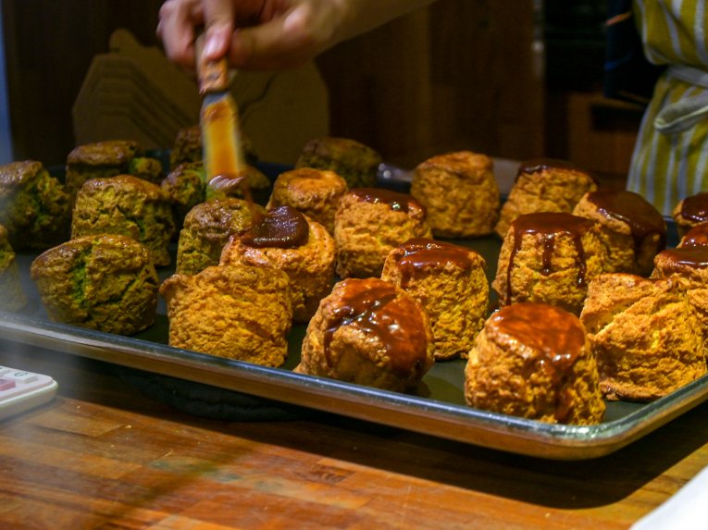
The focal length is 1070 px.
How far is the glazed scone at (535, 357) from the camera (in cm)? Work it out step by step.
Opposite edges: (464, 371), (598, 371)
Actual span ≈ 20.6 cm
Span in the image = 598 - 464 = 134 px
Distance = focal length · actual span / span in the image = 1070 · 20.6 / 134 = 164.5 cm
